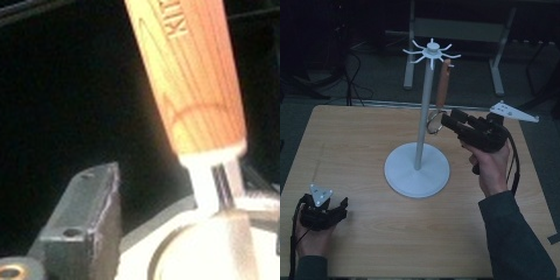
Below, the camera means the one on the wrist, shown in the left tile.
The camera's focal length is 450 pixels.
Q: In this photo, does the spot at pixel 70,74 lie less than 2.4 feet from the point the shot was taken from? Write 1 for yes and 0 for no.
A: 0
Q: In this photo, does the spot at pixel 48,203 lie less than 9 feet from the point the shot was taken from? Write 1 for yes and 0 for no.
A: 1
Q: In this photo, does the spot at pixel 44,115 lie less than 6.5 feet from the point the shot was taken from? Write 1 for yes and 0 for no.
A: 1
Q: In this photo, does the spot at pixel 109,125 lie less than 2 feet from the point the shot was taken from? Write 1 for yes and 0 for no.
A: 0
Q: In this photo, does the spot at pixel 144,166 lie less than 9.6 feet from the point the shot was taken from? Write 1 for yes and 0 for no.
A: 1
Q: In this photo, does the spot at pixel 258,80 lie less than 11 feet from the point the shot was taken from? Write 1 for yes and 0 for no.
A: 1
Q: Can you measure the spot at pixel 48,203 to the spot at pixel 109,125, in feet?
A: 1.0
